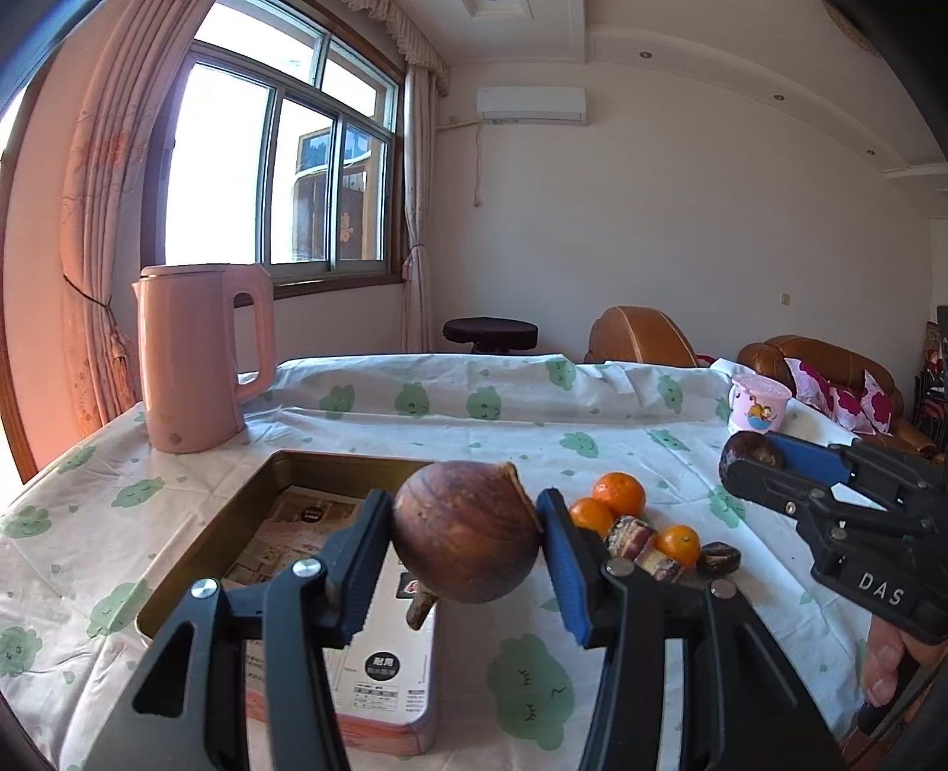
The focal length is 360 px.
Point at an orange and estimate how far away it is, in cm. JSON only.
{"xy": [620, 491], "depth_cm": 26.0}
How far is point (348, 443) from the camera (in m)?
0.373
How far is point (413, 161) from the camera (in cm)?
192.8
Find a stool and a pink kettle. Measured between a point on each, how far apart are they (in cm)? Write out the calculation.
Stool: at (492, 335), depth ≈ 207.2 cm
Pink kettle: at (192, 392), depth ≈ 32.3 cm
Gap in the image plane ≈ 60.8 cm
Depth gap = 207.2 - 32.3 = 174.9 cm
Distance = sqrt(gap in the image plane^2 + depth gap^2) = sqrt(60.8^2 + 174.9^2) = 185.2 cm
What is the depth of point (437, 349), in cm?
257.5
